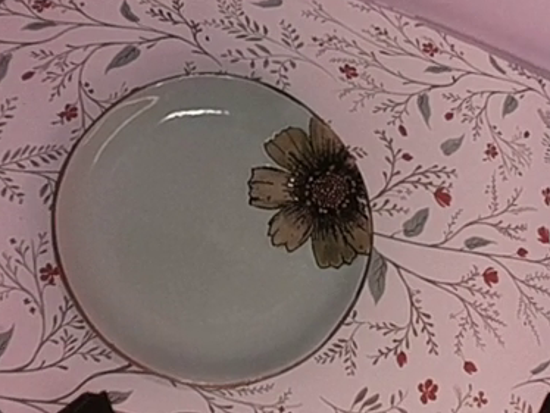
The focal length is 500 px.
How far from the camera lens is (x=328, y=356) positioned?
318 mm

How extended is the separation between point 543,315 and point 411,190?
0.505ft

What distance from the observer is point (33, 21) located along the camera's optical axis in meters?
0.348

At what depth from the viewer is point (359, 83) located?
0.395 metres

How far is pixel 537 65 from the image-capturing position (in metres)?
0.461

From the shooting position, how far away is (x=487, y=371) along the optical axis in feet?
1.106

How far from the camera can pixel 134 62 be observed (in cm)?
35.5

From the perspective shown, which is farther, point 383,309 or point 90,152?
point 383,309

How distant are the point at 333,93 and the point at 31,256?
252 millimetres

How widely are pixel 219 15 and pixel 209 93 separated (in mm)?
99

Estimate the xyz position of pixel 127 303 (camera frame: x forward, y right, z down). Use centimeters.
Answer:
(27.3, -8.4, 5.5)

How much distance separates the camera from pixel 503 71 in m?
0.441

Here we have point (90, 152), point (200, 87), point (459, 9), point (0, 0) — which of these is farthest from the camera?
point (459, 9)

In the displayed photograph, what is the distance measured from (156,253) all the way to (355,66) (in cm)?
22.4

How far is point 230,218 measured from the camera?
0.314 meters

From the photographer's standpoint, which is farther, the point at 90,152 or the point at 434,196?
the point at 434,196

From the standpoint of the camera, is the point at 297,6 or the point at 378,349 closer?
the point at 378,349

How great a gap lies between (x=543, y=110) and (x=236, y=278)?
1.135 feet

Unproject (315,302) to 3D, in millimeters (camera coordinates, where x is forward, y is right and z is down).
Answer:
(302, 24, 58)

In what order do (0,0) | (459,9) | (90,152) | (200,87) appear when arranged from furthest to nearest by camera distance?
(459,9)
(0,0)
(200,87)
(90,152)

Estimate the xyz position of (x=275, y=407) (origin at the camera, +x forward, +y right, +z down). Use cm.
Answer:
(30.0, -0.1, 12.7)

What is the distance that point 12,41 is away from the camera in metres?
0.338
